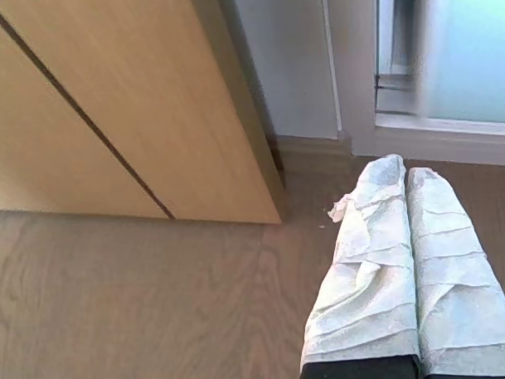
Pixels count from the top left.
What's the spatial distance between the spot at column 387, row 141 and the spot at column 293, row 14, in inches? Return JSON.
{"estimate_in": 11.0}
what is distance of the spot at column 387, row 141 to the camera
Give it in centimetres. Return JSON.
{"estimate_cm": 74.0}
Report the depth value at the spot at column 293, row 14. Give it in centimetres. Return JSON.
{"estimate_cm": 52.7}
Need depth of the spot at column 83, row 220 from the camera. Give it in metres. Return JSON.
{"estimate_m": 0.807}
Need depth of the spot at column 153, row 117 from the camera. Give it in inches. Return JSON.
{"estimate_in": 20.6}
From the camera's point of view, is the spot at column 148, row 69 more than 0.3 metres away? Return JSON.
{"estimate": true}
